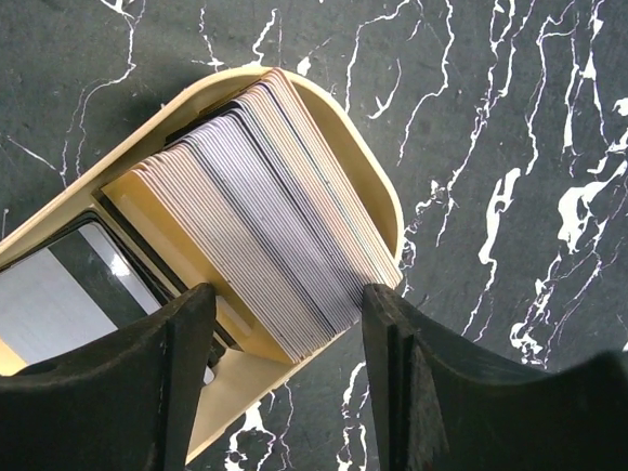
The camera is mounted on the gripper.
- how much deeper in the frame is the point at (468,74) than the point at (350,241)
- 5.9 cm
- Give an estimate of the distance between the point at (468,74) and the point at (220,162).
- 13.6 cm
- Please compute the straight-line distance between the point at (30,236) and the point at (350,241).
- 10.4 cm
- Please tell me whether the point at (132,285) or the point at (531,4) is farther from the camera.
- the point at (531,4)
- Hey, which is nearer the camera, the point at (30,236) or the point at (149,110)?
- the point at (30,236)
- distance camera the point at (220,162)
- 12.0 cm
